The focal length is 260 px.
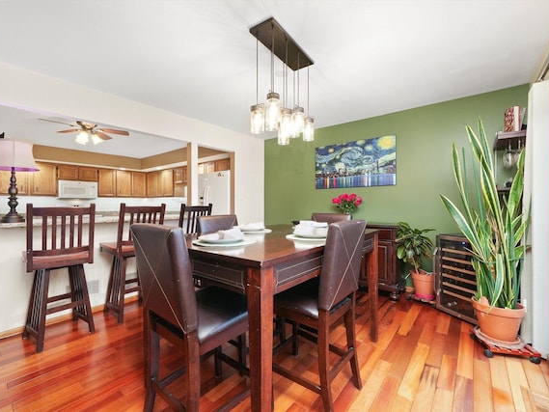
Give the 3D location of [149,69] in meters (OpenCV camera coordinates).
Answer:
(-1.12, -1.21, 2.23)

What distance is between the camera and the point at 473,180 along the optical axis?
2.83 meters

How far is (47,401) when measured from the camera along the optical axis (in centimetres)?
134

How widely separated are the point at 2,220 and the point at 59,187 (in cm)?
345

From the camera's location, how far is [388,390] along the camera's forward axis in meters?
1.50

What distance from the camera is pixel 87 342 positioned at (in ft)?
6.39

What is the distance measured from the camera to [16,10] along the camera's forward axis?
1.51 metres

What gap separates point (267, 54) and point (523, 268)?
8.43 feet

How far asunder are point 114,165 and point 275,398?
586 centimetres

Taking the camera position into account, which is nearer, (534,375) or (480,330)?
(534,375)

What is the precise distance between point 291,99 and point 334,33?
1.14m

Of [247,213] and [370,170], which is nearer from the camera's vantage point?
[370,170]

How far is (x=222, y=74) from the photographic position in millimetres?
2372

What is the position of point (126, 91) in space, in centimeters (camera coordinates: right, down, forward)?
(-155, -120, 261)

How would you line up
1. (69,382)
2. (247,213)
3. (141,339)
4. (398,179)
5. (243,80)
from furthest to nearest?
(247,213) → (398,179) → (243,80) → (141,339) → (69,382)

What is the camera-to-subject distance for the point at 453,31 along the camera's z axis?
1.83 meters

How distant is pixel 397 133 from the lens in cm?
332

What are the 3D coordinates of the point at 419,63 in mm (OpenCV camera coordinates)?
(1220, -1211, 2228)

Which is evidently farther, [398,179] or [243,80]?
[398,179]

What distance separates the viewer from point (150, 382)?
122 cm

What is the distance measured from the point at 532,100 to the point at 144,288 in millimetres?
2867

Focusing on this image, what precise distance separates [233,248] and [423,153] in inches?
112

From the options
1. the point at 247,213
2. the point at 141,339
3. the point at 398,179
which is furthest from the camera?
the point at 247,213
